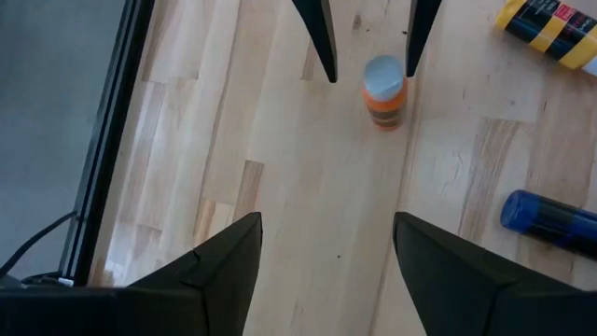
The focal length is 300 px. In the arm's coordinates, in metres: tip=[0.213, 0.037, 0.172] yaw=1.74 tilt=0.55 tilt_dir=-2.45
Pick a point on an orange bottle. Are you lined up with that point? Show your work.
Orange bottle: pixel (384, 83)
Spot straight below the gripper: (370, 213)
Offset right in the image ~ 0.019 m
Offset up in the image ~ 0.088 m
Image right, in the arm's axes = (cos(yaw), sin(yaw)) = (cos(1.74), sin(1.74)) = (-0.168, 0.986)
Image up, in the arm's axes = (-sin(yaw), cos(yaw)) = (-0.986, -0.168)
Move = offset right * image right + offset up * image up = 0.019 * (-0.168, 0.986) + 0.088 * (-0.986, -0.168) = (-0.090, 0.004) m
New position = tip + move = (0.213, 0.037) + (-0.090, 0.004) = (0.123, 0.041) m
Length of the move = sqrt((-0.090)**2 + 0.004**2) = 0.090 m
Lined up (within 0.02 m)? 0.090 >= 0.02, so no
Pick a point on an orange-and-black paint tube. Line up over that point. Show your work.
Orange-and-black paint tube: pixel (550, 24)
Spot straight below the gripper: (370, 213)
Offset right in the image ~ 0.145 m
Offset up in the image ~ 0.149 m
Image right, in the arm's axes = (cos(yaw), sin(yaw)) = (cos(1.74), sin(1.74)) = (-0.168, 0.986)
Image up, in the arm's axes = (-sin(yaw), cos(yaw)) = (-0.986, -0.168)
Move = offset right * image right + offset up * image up = 0.145 * (-0.168, 0.986) + 0.149 * (-0.986, -0.168) = (-0.171, 0.118) m
New position = tip + move = (0.213, 0.037) + (-0.171, 0.118) = (0.042, 0.155) m
Length of the move = sqrt((-0.171)**2 + 0.118**2) = 0.208 m
Lined up before the move (within 0.02 m)? 0.208 >= 0.02, so no
